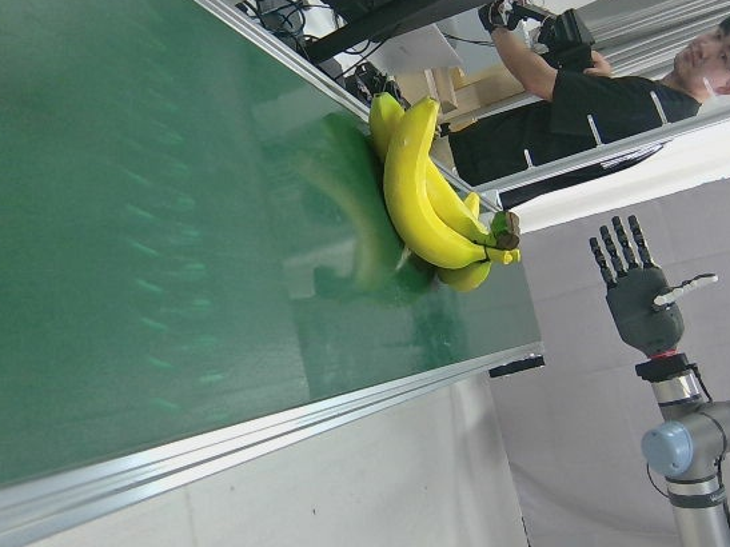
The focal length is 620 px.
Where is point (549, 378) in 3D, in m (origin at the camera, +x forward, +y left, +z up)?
(1.510, -0.446, -0.254)

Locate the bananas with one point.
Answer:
(417, 195)

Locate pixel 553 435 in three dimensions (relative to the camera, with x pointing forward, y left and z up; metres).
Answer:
(1.495, -0.450, -0.389)

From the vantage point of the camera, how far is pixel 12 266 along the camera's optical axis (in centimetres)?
20.1

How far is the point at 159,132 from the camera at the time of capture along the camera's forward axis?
297 millimetres

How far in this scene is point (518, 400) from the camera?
5.041ft

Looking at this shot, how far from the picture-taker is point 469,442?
4.346 feet

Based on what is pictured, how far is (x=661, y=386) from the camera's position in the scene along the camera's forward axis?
3.617 feet

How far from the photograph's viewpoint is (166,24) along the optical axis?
13.13 inches

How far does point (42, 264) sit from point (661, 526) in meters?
1.52

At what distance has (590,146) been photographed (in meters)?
1.66

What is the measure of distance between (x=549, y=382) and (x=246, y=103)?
4.225ft

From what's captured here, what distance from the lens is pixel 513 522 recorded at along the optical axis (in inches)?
58.79

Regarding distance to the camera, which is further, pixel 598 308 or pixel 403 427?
pixel 598 308

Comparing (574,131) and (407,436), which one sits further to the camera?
(574,131)

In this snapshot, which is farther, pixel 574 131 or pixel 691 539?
pixel 574 131

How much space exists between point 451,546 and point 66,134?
3.408 ft

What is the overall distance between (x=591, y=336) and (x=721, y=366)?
27.1 cm
